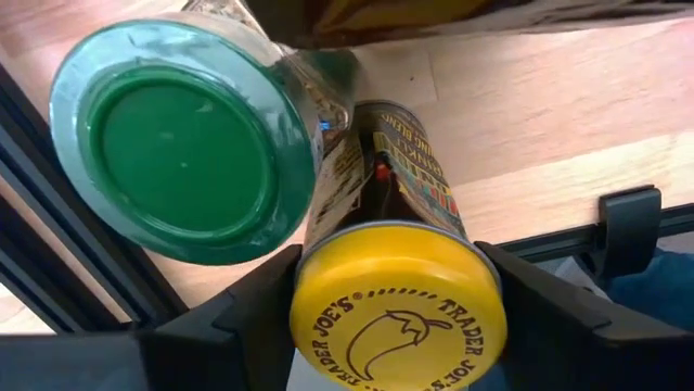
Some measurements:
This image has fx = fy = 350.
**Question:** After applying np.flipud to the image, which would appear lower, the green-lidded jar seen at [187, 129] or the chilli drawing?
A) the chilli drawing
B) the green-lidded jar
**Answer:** B)

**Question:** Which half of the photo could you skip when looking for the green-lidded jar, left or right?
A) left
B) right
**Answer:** B)

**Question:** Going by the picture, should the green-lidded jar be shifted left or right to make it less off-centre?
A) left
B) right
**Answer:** B)

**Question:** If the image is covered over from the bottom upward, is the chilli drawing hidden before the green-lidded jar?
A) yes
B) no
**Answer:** A)

